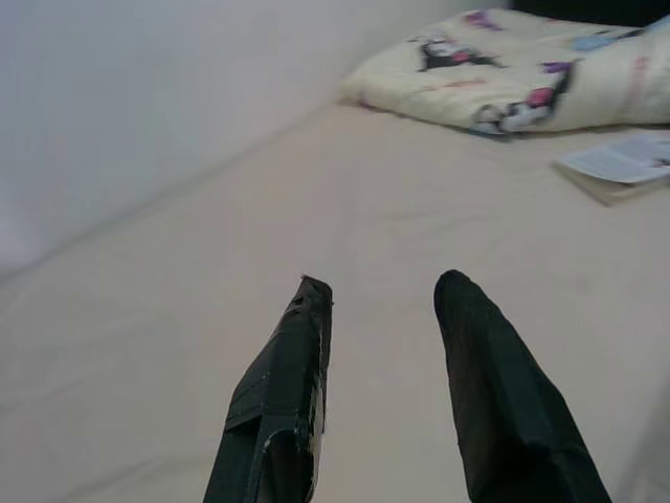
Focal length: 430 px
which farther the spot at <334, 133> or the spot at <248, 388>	The spot at <334, 133>
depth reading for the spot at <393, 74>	96.3 cm
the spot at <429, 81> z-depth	92.9 cm
